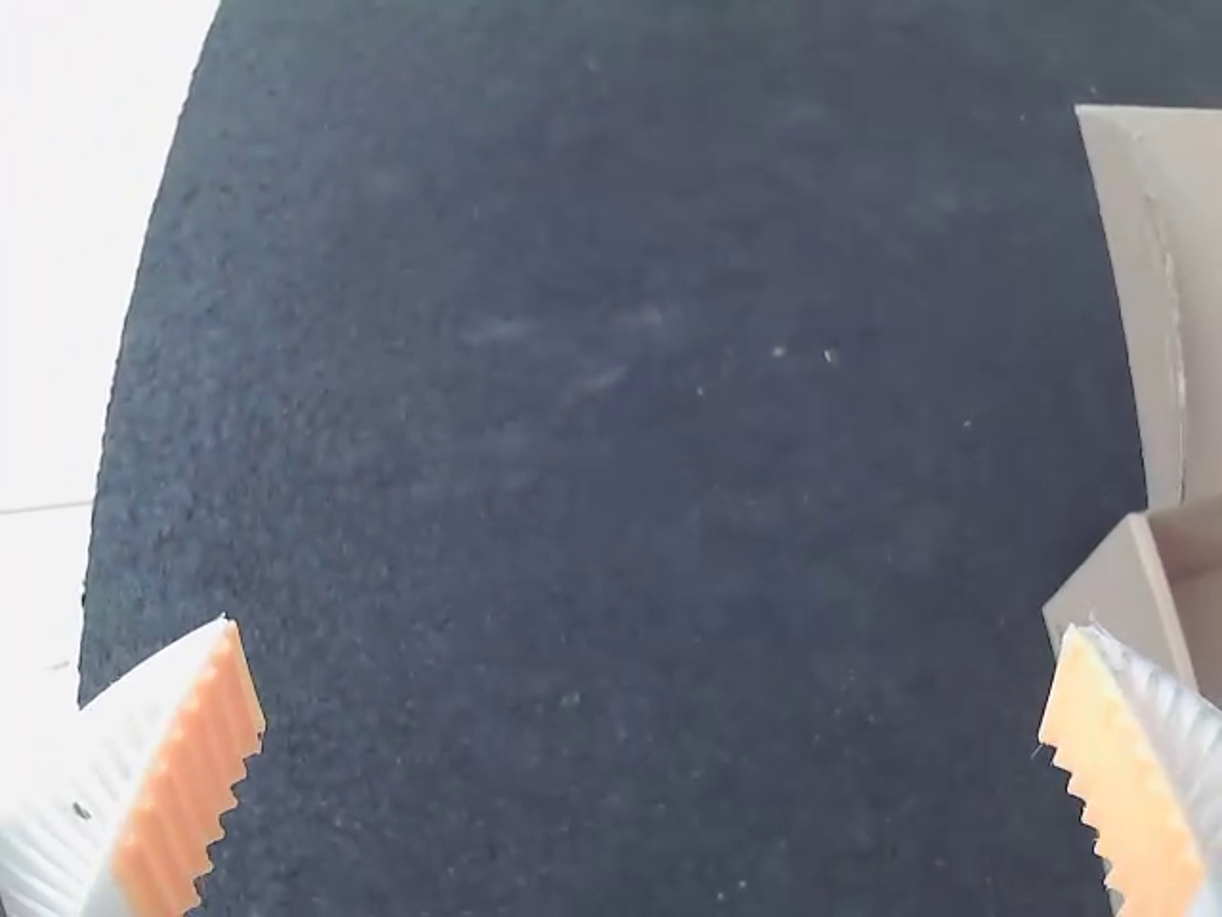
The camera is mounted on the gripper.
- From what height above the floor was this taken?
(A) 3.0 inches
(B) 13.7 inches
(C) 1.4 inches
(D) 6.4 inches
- B
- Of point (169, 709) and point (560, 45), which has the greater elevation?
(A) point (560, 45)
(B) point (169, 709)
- B
